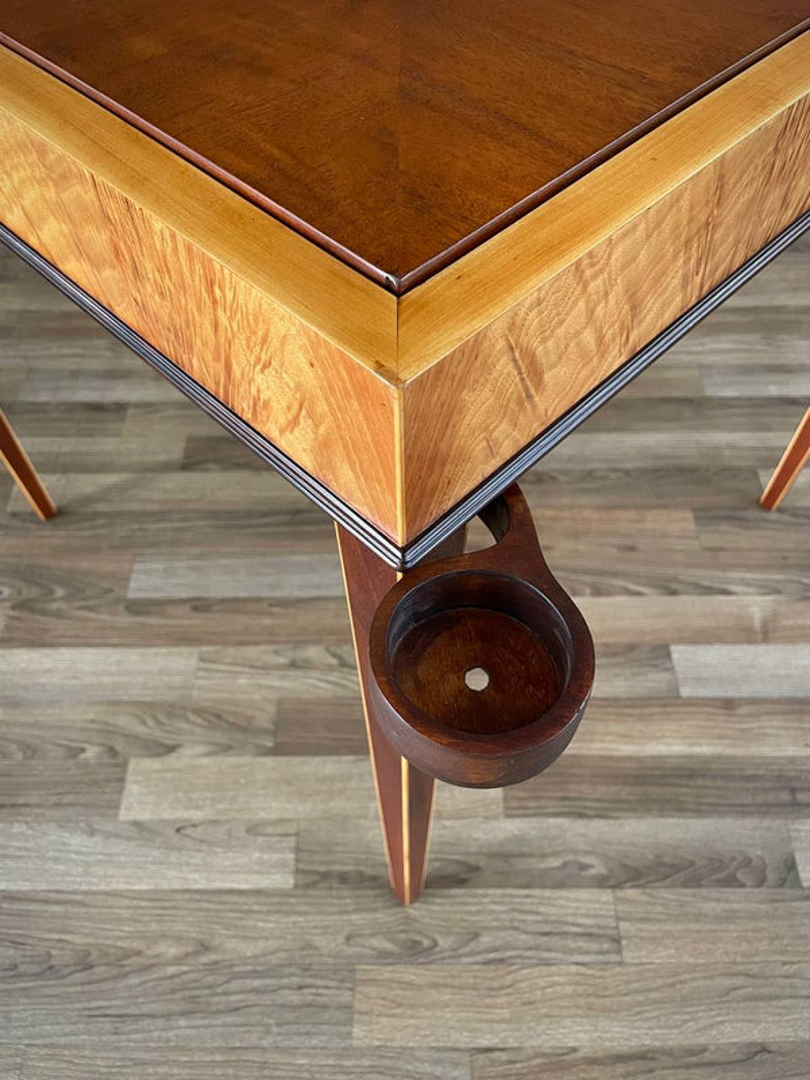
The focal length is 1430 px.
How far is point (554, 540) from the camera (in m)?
1.257
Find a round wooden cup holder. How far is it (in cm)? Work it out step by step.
Location: (483, 660)
Edge pixels: (462, 785), (513, 485)
Size in pixels = √((513 - 462)² + (785 - 485)²) = 304 px
Real size ≈ 16.0 cm
Distance from the camera = focal length · real size / size in pixels = 1430 · 16.0 / 304 = 75.3 cm
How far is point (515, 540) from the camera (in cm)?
75.0
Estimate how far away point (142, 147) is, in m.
0.719
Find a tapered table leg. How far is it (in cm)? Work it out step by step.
Location: (386, 760)
Edge pixels: (343, 528), (411, 901)
Size in pixels = √((411 - 343)² + (901 - 528)²) = 379 px
Real size ≈ 23.6 cm
Distance from the camera = focal length · real size / size in pixels = 1430 · 23.6 / 379 = 89.0 cm
